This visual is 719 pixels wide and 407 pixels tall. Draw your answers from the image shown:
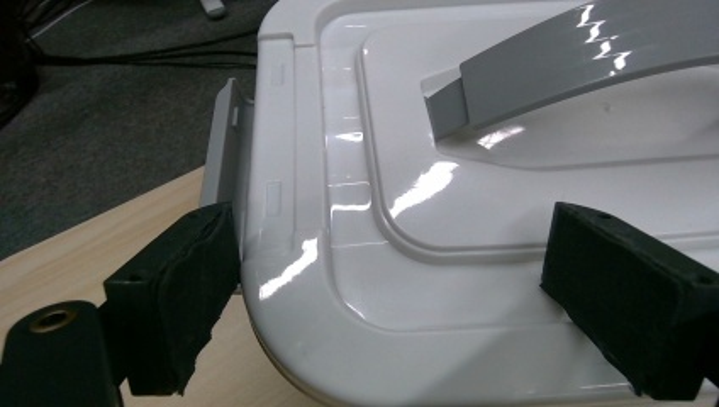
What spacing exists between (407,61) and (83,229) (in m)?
0.242

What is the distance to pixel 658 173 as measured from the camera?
0.376 ft

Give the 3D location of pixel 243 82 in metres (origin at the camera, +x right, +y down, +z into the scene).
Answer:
(-0.391, -0.410, 1.236)

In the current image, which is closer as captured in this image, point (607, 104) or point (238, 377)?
point (607, 104)

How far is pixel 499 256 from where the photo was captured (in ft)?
0.322

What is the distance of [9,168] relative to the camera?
106.0 cm

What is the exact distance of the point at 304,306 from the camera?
0.288 ft

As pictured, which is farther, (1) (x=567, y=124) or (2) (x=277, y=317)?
(1) (x=567, y=124)

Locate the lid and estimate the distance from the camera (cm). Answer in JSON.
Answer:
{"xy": [356, 170], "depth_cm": 11.7}

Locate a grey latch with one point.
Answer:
(221,143)

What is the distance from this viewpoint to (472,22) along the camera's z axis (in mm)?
169

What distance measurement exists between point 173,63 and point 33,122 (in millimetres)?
465

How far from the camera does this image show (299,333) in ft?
0.278

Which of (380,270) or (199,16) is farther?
(199,16)

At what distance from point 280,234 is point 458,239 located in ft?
0.157

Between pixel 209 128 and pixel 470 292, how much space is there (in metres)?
1.179

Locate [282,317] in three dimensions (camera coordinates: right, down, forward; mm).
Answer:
(-18, 27, 86)

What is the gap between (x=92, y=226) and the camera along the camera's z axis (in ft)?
0.821

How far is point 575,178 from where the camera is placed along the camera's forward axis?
114 mm
